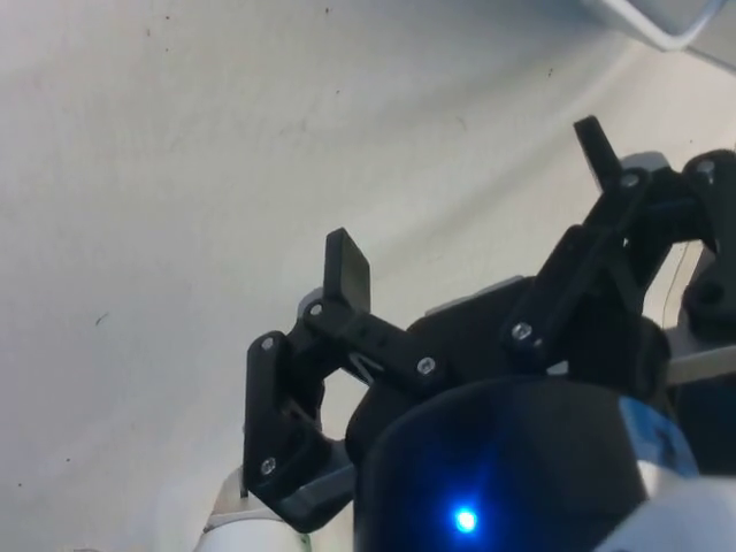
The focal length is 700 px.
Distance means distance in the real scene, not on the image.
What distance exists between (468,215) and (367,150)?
0.11m

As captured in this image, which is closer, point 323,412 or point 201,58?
point 201,58

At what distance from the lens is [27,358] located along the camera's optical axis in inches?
24.55

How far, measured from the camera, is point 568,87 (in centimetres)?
57.8

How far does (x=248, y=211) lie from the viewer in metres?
0.58

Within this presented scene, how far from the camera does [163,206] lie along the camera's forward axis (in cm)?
57.1

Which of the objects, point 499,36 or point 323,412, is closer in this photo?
point 499,36

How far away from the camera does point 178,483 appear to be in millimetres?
734

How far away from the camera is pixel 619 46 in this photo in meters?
0.57

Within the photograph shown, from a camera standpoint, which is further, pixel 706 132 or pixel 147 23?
pixel 706 132

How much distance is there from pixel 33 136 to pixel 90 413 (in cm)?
27.2

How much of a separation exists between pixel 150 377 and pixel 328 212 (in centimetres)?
23.4

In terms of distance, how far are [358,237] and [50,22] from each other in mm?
283

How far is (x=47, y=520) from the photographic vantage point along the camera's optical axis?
730 mm

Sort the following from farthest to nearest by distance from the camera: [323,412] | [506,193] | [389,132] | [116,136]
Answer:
[323,412] → [506,193] → [389,132] → [116,136]

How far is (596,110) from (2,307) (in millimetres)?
526

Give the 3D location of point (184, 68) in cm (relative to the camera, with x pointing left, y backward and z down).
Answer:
(13.7, -51.7, -16.2)

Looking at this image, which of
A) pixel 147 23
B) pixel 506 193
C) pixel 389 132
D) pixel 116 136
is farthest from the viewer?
pixel 506 193

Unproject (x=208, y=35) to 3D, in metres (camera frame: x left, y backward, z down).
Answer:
(0.117, -0.508, -0.183)

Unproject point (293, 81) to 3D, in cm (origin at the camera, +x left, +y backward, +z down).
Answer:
(5.9, -53.6, -15.8)

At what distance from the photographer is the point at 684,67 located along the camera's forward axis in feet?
1.92

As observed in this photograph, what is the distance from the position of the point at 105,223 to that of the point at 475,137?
0.31 m

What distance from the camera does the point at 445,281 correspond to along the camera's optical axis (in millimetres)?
657
